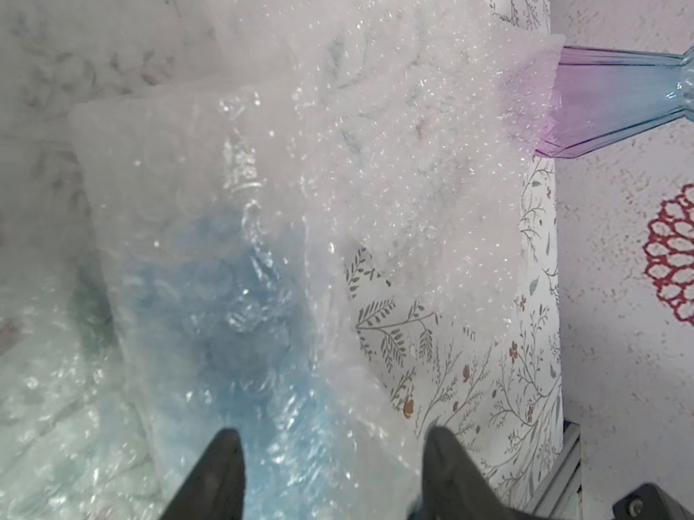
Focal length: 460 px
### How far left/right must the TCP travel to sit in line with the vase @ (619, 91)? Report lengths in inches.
8.4 in to the right

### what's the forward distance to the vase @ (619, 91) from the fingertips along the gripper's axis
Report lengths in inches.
11.0 in

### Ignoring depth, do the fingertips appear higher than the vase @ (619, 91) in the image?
no

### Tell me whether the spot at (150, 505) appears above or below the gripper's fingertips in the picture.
below

